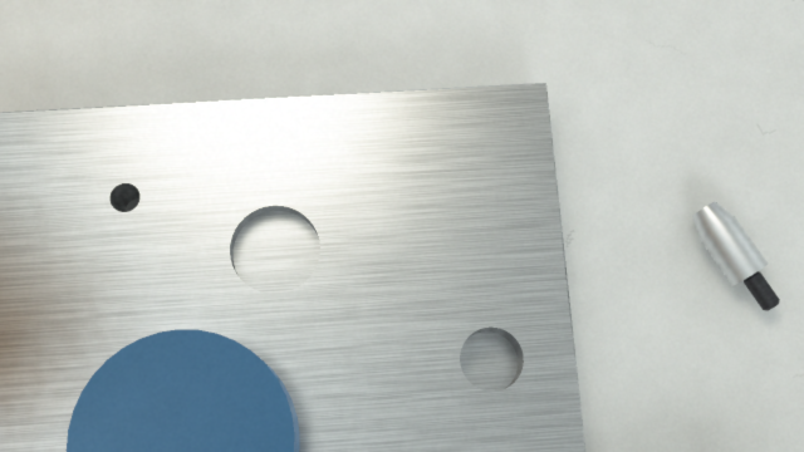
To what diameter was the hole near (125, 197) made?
0.8 cm.
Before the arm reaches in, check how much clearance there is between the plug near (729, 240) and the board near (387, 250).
4.1 cm.
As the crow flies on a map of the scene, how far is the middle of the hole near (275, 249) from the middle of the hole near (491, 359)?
6.6 cm.
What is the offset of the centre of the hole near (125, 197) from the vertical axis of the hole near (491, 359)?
10.9 cm.
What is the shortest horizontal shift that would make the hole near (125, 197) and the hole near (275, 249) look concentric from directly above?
4.4 cm.
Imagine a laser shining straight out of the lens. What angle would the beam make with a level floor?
77 degrees.
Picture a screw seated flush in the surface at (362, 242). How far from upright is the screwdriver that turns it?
0 degrees.
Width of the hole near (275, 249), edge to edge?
2.5 cm.
